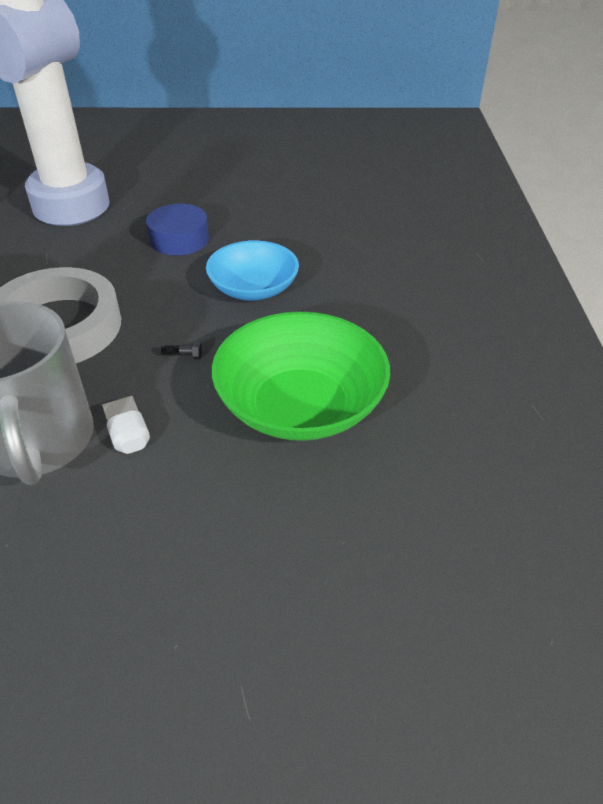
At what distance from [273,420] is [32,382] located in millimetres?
161

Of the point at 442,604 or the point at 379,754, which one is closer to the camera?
the point at 379,754

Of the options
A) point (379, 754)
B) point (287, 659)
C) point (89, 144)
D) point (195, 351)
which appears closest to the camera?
point (379, 754)

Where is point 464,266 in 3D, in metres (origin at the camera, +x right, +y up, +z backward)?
(0.150, 0.125, -0.617)

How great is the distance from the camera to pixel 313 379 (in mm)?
501

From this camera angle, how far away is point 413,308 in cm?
57.1

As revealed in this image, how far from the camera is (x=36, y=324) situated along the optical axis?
442mm

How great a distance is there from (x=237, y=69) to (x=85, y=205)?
36.3 cm

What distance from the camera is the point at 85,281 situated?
55.5cm

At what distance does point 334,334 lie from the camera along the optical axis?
1.656 feet

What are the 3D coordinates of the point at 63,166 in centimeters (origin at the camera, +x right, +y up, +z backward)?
(-22.6, 22.3, -63.5)

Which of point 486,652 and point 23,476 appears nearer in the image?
point 486,652

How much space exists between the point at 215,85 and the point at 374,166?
0.953 ft

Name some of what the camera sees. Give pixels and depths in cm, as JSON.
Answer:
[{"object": "bowl", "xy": [252, 269], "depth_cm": 60.4}]

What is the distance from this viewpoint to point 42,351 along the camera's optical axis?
0.460m

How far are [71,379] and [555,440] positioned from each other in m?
0.328

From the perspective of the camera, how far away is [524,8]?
3.458 metres

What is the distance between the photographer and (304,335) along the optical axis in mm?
510
